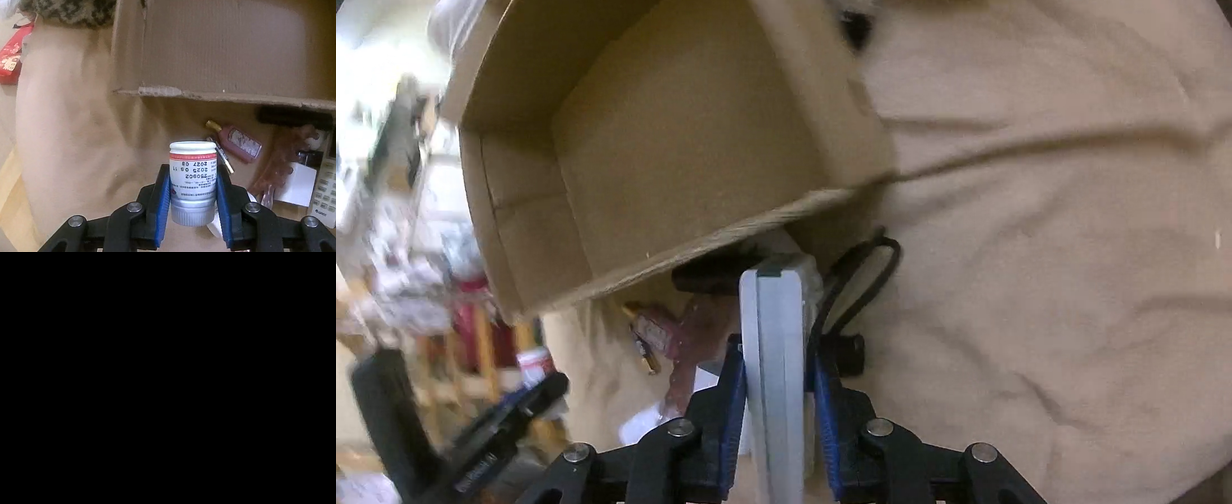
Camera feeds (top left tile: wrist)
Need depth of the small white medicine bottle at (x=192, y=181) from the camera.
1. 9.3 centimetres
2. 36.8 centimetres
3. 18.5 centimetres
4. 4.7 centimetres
1
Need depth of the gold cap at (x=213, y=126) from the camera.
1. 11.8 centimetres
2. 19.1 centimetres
2
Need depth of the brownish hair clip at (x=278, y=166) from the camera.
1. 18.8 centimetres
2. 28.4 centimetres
1
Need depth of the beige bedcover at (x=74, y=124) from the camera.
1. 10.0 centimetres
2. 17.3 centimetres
2
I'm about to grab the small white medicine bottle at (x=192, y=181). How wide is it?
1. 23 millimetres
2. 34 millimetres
1
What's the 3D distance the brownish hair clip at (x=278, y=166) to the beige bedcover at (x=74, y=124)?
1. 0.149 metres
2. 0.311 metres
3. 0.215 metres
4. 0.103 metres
3
